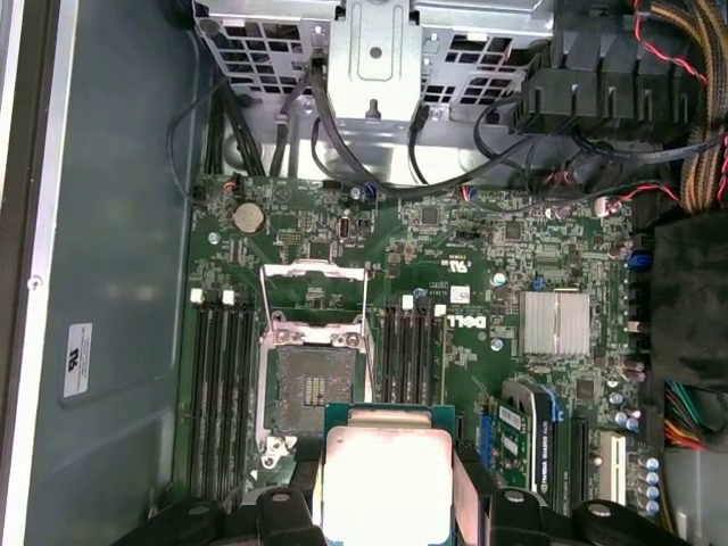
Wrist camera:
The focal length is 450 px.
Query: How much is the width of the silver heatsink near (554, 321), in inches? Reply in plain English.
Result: For the silver heatsink near (554, 321), the width is 1.8 in.
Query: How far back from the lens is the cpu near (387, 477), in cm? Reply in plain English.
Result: In camera coordinates, the cpu near (387, 477) has a depth of 14.8 cm.
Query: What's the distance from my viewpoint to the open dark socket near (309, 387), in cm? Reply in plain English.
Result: The open dark socket near (309, 387) appears at a camera distance of 29.7 cm.
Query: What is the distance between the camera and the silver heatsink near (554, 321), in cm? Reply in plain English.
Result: Measured from the camera, the silver heatsink near (554, 321) is 29.7 cm away.
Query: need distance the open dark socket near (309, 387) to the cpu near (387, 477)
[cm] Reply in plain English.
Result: The actual distance between the open dark socket near (309, 387) and the cpu near (387, 477) is close to 15.6 cm.
